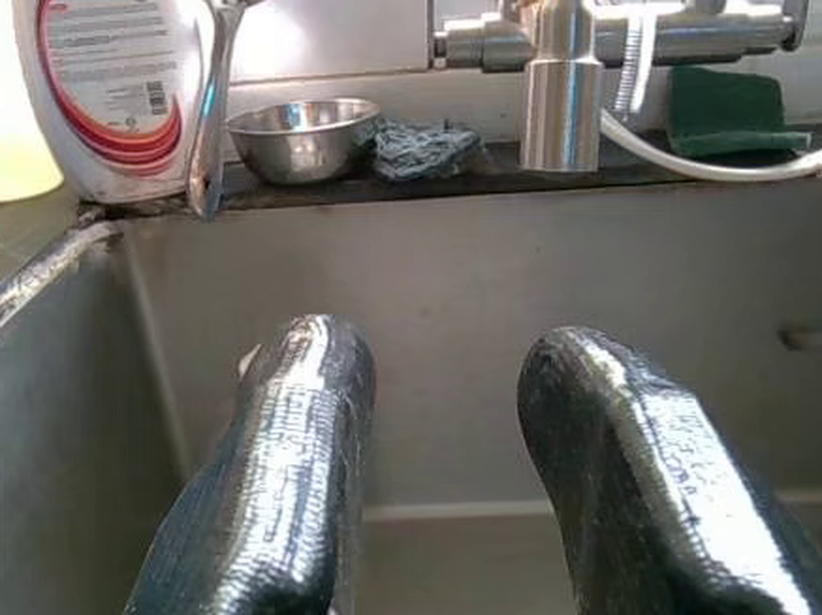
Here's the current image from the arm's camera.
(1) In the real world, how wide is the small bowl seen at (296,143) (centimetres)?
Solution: about 7.5 cm
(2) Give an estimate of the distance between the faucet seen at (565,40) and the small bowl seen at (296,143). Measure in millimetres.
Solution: about 208 mm
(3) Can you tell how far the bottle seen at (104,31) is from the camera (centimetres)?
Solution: about 37.6 cm
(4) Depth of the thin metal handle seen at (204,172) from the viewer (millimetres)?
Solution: about 408 mm
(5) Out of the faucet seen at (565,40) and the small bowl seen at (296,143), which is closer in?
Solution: the faucet
